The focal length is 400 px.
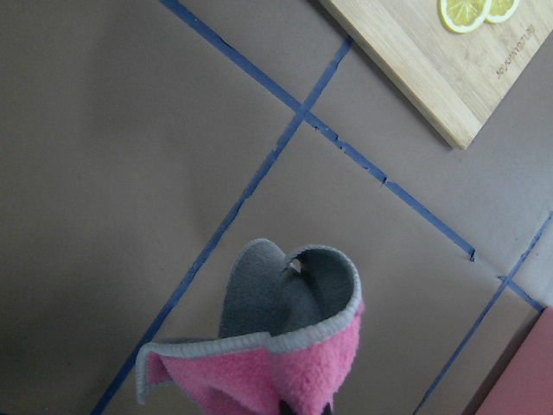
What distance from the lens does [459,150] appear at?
0.472 m

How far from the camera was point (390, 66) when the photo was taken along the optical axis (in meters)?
0.397

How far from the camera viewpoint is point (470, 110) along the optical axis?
44.4 cm

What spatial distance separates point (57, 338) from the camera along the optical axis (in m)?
0.368

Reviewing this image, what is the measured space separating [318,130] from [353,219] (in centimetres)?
10.8

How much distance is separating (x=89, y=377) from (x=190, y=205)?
19.5 centimetres

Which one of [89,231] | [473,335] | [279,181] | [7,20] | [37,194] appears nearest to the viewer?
[7,20]

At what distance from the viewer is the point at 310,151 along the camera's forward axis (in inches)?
16.04

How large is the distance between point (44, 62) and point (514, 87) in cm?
49.2

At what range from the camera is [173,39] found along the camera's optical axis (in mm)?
337

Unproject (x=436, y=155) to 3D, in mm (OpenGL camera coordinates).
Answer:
(184, 63, -463)

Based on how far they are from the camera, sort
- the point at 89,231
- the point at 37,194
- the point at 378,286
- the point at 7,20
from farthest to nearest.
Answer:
the point at 378,286, the point at 89,231, the point at 37,194, the point at 7,20

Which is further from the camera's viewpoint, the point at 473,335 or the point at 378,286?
the point at 473,335

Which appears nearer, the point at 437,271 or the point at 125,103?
the point at 125,103

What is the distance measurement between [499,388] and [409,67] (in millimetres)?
494

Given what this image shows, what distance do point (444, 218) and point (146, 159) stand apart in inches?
13.88

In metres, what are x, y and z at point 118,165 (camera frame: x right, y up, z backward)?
(-0.137, 0.038, -0.348)

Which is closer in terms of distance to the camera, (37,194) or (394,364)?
(37,194)

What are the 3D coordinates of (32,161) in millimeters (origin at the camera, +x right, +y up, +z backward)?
(-198, 39, -325)

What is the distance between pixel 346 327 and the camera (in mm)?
144

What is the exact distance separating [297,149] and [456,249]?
0.261 m

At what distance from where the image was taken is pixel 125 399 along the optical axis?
40.6 cm

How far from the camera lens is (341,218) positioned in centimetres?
44.1
